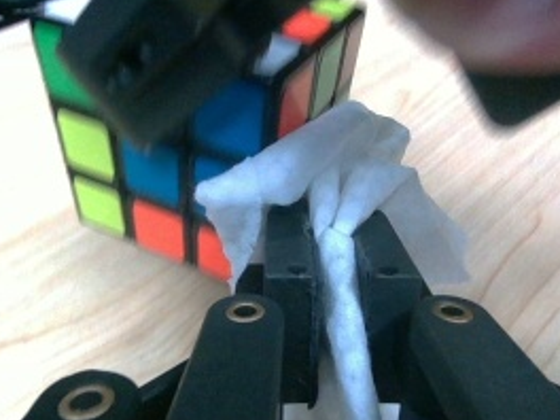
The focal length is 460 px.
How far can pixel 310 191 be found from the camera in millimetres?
98

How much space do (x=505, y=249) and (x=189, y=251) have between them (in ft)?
0.381

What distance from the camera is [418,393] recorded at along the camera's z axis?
70 millimetres

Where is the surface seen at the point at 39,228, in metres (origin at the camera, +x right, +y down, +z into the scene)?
(-0.100, 0.008, 0.190)

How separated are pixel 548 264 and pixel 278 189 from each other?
122 millimetres

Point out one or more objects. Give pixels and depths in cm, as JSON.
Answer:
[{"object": "white wipe", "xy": [340, 183], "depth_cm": 9.9}]

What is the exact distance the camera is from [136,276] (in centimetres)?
17.0

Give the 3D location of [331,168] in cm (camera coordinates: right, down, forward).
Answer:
(1.1, -0.9, 9.9)

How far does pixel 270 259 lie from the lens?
8.1 centimetres

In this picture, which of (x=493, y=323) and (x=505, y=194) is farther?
(x=505, y=194)

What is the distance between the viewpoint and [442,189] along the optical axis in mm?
195

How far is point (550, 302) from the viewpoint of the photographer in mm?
154

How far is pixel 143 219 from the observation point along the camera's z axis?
0.153m

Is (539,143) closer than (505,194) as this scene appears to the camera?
No

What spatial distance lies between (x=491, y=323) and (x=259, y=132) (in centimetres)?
6.0

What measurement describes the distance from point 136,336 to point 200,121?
0.077m

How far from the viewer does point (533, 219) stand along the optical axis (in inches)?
7.13

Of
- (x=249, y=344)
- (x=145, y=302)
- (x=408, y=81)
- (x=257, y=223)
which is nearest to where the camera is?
(x=249, y=344)
